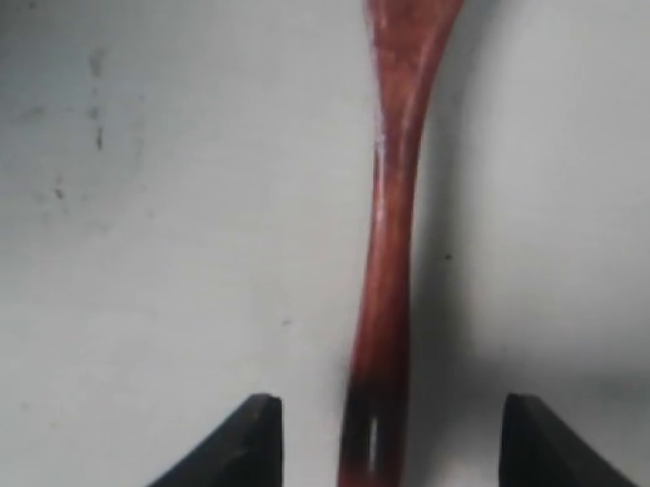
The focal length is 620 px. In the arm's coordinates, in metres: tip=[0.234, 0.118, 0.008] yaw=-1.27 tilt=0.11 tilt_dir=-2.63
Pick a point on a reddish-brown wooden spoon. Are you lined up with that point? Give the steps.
Reddish-brown wooden spoon: at (410, 30)
Where the gripper would land: (395, 408)
Error right in the image ≈ 0.001 m
Error up in the image ≈ 0.072 m
Image right, in the arm's axes = (cos(yaw), sin(yaw)) = (cos(-1.27), sin(-1.27)) = (0.296, -0.955)
Image up, in the arm's axes = (-sin(yaw), cos(yaw)) = (0.955, 0.296)
Move = error right · image right + error up · image up = 0.001 · (0.296, -0.955) + 0.072 · (0.955, 0.296) = (0.069, 0.020) m
Target = tip + move = (0.234, 0.118) + (0.069, 0.020) = (0.303, 0.138) m
Length of the move = √(0.069² + 0.020²) = 0.072 m
Lined up (within 0.02 m)? 0.072 ≥ 0.02, so no
